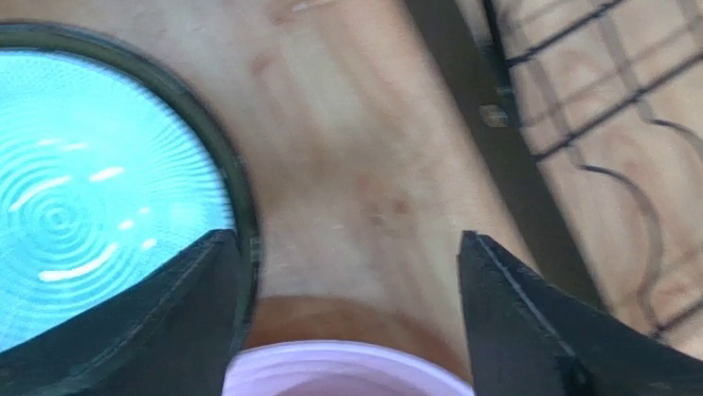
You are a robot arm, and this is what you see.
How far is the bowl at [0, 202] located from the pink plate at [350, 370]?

about 0.134 m

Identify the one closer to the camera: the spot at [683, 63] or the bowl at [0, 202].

the bowl at [0, 202]

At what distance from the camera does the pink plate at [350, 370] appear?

about 0.258 m

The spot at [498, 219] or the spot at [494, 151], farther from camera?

the spot at [498, 219]

